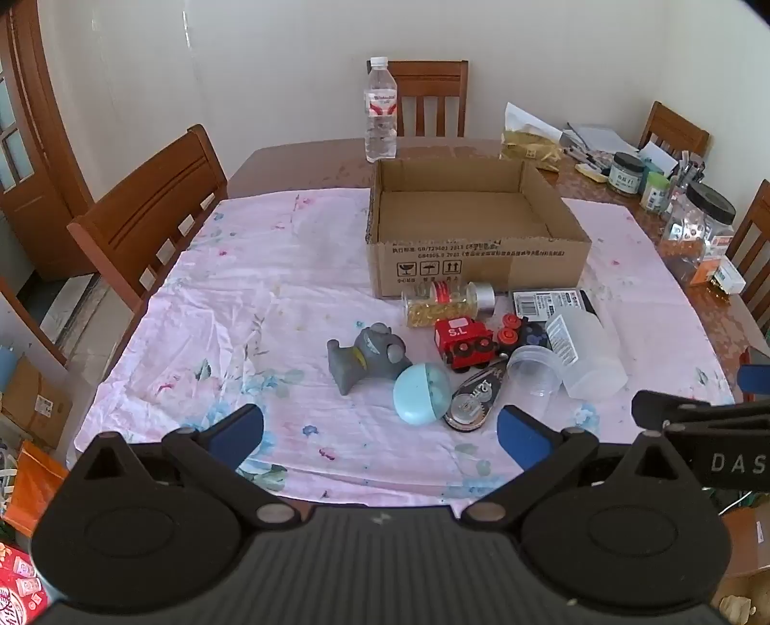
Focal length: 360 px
What is the camera-frame offset (left/right, up/down, forward/back) of the grey toy at pixel (378, 352) relative to the red train at pixel (463, 341)? -> Left by 0.080 meters, down by 0.008 meters, back by 0.018 meters.
Is the red train narrow enough relative to a 0.04 meters gripper opening? -> Nope.
